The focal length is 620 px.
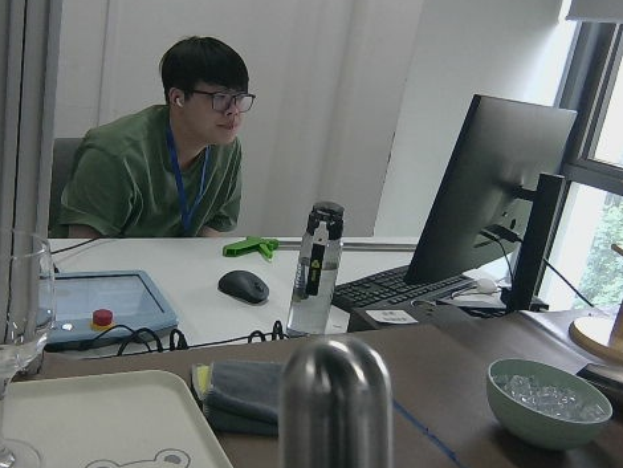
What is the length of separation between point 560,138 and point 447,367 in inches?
26.23

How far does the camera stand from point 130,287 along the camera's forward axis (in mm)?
1094

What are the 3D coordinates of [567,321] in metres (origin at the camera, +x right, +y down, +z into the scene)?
(0.447, 0.153, 1.092)

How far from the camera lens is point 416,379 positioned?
78.0cm

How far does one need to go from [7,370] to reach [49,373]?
200 millimetres

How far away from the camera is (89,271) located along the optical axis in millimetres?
1191

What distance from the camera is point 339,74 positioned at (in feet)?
8.152

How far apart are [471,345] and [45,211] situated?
62.0cm

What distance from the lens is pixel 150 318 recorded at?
38.84 inches

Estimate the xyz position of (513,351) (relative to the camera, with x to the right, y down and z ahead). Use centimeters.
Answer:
(29.8, 17.4, 92.3)

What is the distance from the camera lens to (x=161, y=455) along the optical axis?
0.553 m

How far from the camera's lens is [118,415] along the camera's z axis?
59.6 cm

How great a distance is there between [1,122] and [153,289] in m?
0.587

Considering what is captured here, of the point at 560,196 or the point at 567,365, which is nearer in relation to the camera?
the point at 567,365

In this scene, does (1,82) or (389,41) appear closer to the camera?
(1,82)

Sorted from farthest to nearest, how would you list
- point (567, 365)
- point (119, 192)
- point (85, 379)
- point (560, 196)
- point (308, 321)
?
point (119, 192)
point (560, 196)
point (308, 321)
point (567, 365)
point (85, 379)

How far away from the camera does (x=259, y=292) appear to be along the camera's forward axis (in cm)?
120.6

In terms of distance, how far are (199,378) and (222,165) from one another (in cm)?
89.3

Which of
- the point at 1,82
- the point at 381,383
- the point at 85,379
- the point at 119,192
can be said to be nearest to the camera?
the point at 381,383

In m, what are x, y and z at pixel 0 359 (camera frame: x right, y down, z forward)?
(-0.229, 0.093, 0.448)

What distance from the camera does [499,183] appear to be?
43.71 inches

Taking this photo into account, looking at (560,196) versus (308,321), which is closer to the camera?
(308,321)

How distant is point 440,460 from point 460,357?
261mm
